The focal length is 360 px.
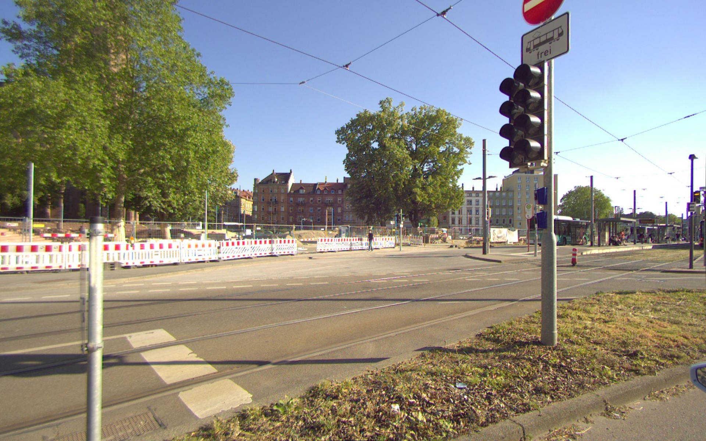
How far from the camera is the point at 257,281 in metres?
10.3

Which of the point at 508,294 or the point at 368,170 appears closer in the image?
the point at 508,294

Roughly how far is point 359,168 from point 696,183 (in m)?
39.5

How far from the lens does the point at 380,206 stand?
173 ft

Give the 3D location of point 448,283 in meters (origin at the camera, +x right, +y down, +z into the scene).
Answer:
(2.55, 1.61, 9.98)

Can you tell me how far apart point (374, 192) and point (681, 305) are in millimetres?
46740

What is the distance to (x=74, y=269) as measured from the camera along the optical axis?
1348 centimetres

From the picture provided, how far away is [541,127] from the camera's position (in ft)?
13.3

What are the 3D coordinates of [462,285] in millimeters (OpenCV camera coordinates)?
(2843, 1599, 9600)

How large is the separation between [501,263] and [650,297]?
925cm

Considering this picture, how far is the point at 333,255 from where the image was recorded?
22524 mm

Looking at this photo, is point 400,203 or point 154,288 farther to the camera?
point 400,203

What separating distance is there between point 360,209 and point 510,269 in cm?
4120

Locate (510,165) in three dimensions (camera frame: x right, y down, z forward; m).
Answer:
(1.98, -0.70, 4.64)

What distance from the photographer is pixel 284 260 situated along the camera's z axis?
61.4 feet

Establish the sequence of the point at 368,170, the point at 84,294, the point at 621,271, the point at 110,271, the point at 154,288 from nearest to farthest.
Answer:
1. the point at 84,294
2. the point at 154,288
3. the point at 110,271
4. the point at 621,271
5. the point at 368,170

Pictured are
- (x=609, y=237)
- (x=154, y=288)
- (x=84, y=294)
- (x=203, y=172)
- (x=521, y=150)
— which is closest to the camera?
(x=521, y=150)

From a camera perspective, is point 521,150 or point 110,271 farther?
point 110,271

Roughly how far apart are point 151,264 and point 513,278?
14444mm

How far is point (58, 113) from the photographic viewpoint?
82.0 ft

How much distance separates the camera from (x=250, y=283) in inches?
383

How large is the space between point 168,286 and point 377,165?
4977 centimetres

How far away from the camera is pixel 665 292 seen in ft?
24.5
